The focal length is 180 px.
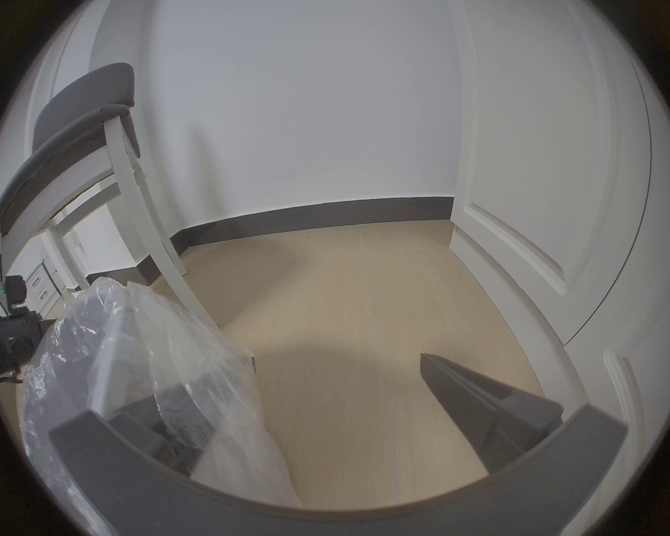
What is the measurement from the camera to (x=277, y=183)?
0.582 m

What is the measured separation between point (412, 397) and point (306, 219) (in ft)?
2.037

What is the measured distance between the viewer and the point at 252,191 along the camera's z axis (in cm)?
59.8

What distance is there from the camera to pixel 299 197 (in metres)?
0.616

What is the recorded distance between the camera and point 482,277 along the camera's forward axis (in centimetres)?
33.9

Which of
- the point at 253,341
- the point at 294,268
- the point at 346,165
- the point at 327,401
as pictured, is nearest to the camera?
the point at 327,401

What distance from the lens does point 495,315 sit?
0.283 meters

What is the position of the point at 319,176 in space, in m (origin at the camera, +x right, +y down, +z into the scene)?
(-0.056, -0.313, 0.572)

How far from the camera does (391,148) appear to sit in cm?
50.6

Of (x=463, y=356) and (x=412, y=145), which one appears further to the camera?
(x=412, y=145)

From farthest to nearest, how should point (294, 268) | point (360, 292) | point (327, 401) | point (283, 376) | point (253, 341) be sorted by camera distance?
point (294, 268) → point (360, 292) → point (253, 341) → point (283, 376) → point (327, 401)

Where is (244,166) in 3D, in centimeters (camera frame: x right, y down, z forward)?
(-32.3, -36.1, 54.0)

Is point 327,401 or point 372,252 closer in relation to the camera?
point 327,401

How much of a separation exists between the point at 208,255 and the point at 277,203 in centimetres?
34.5

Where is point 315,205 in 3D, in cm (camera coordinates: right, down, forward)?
(-7.2, -23.1, 62.9)

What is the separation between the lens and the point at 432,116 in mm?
429

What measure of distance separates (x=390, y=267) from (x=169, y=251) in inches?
27.32

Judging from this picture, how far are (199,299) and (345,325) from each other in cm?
40.0

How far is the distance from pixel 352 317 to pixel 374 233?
355mm

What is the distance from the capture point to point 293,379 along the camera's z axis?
24.8 centimetres

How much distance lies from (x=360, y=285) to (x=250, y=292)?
0.272m

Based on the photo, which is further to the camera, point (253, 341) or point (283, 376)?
point (253, 341)

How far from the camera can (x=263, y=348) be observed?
11.69 inches
